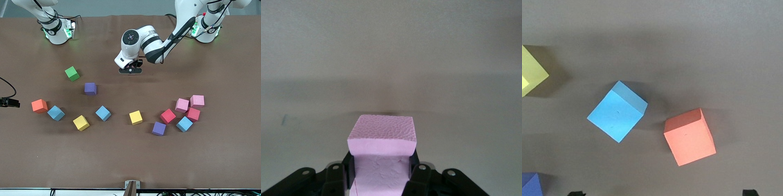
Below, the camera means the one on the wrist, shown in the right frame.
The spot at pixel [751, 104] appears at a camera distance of 43.3 centimeters.
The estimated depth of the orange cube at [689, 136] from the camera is 40.1 centimeters.
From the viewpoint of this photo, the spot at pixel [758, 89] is 42.5 centimeters away.
